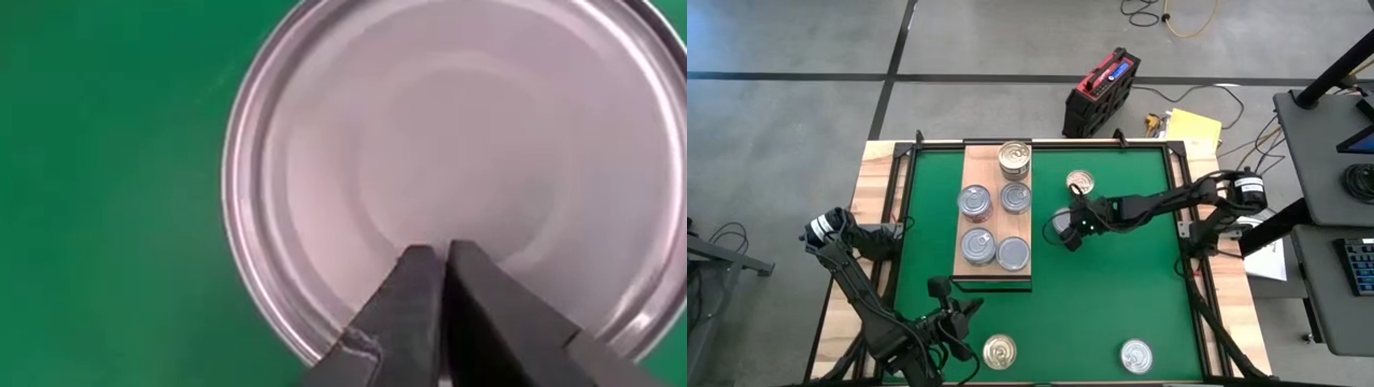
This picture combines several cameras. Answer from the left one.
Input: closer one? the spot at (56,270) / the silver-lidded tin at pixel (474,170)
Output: The silver-lidded tin at pixel (474,170)
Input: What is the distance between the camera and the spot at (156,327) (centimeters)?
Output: 15.2 cm
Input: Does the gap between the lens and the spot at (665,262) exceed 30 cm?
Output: No
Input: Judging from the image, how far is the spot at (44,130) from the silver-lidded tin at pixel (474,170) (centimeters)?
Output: 10.7 cm
